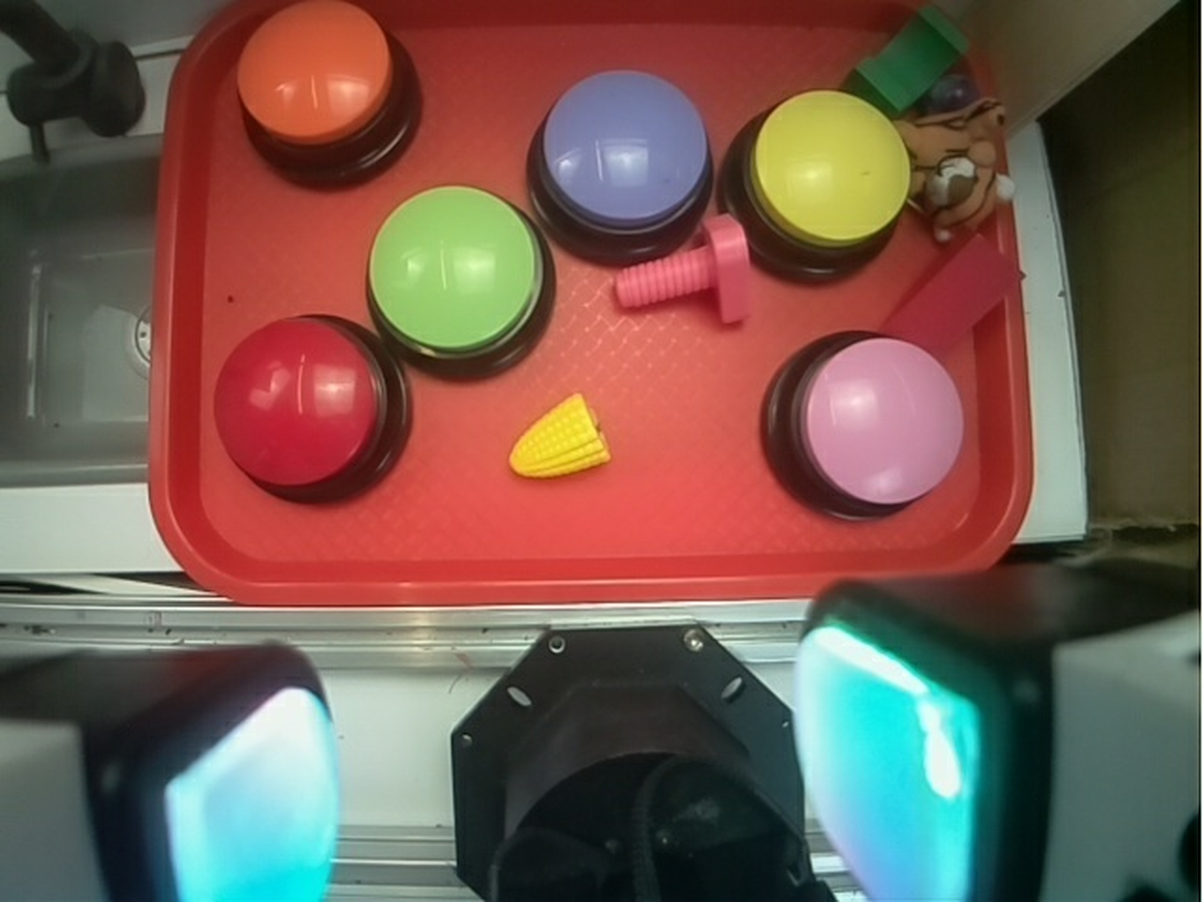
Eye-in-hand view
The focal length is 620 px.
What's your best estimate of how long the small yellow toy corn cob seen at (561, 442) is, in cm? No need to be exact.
4

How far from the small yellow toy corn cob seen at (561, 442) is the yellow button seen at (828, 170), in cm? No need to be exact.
17

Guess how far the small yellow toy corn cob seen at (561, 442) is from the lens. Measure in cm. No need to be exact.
27

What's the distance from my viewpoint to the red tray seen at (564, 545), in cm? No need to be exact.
29

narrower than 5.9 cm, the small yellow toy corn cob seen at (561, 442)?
yep

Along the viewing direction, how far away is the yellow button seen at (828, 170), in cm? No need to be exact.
26

